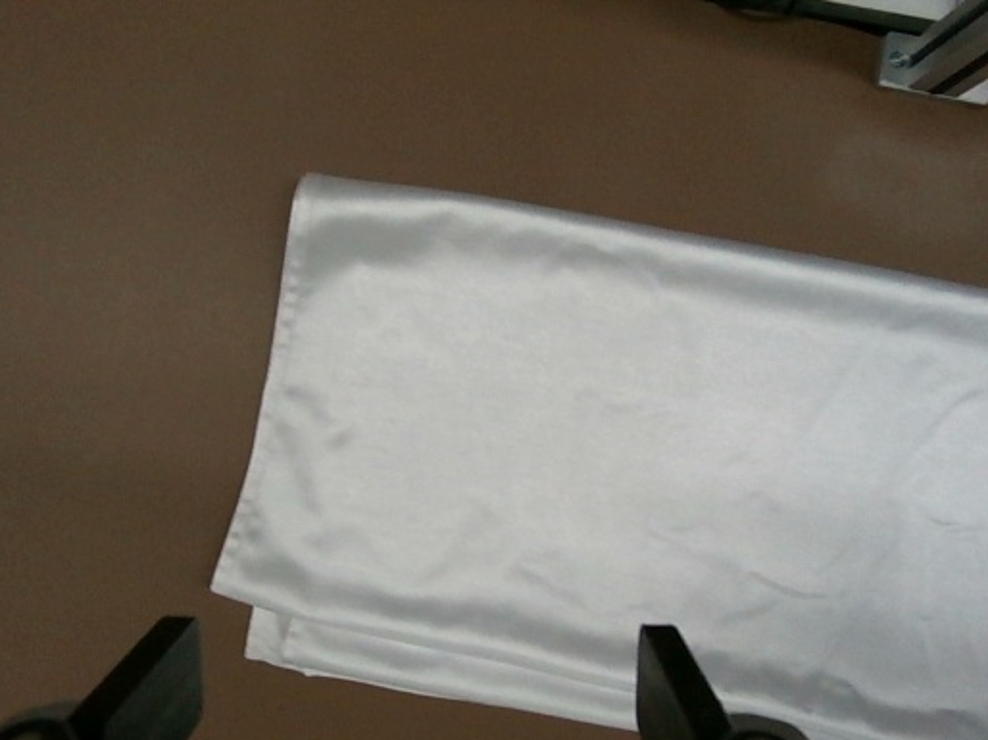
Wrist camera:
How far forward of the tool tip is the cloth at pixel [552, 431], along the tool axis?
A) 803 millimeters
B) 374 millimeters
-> B
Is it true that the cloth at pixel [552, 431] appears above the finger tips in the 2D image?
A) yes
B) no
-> A
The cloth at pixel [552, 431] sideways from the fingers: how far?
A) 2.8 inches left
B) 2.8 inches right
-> B
